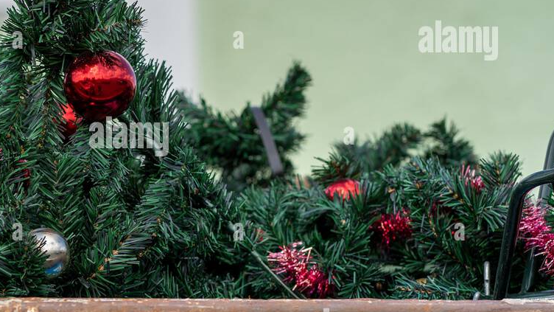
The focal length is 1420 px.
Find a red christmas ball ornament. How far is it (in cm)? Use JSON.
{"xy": [100, 85], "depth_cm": 144.5}
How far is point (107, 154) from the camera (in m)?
1.49
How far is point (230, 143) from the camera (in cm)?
202.9
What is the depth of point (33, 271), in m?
1.38
